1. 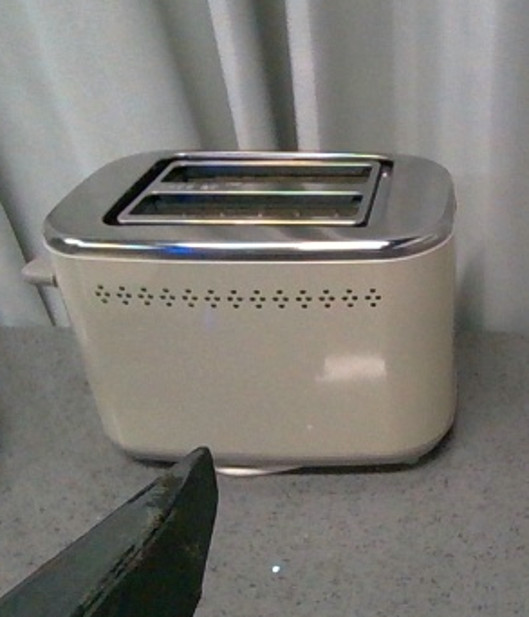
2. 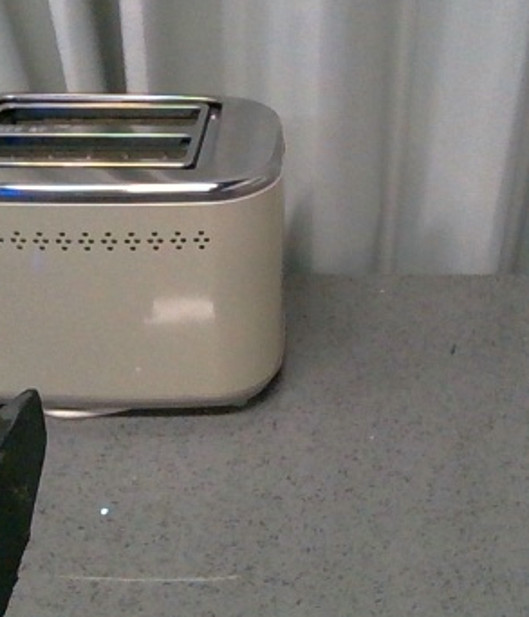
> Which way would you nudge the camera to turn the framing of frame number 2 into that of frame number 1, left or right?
Left
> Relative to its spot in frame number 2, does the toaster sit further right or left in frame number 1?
Right
